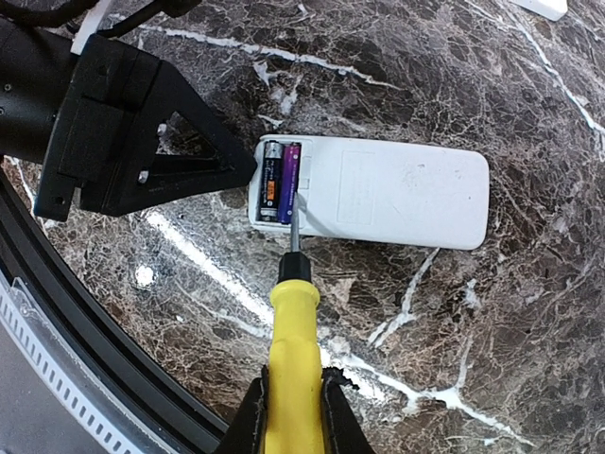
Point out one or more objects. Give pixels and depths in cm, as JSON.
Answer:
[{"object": "screwdriver", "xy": [295, 359], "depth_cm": 9.2}, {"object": "open remote", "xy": [379, 194], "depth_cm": 16.2}, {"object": "batteries", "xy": [281, 182], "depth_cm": 17.5}]

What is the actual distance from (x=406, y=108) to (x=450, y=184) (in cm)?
5.5

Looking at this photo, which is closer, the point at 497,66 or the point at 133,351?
the point at 497,66

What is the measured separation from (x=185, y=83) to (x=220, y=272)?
0.380 ft

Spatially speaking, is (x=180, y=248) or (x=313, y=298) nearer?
(x=313, y=298)

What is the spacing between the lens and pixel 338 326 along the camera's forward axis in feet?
0.603

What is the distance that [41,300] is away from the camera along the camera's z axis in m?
0.221

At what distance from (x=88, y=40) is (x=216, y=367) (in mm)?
193

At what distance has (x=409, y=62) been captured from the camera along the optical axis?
0.176m

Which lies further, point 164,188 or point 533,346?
point 533,346

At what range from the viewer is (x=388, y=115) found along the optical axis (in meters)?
0.179

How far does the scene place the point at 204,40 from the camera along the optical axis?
19.7cm

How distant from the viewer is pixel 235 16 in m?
0.193

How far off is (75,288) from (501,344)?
31.0cm

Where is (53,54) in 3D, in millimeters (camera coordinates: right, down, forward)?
(-90, -65, 86)

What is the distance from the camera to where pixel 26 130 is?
0.290ft

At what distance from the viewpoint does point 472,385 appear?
170mm

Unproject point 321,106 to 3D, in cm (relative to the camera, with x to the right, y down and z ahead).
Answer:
(1.7, -7.3, 18.5)
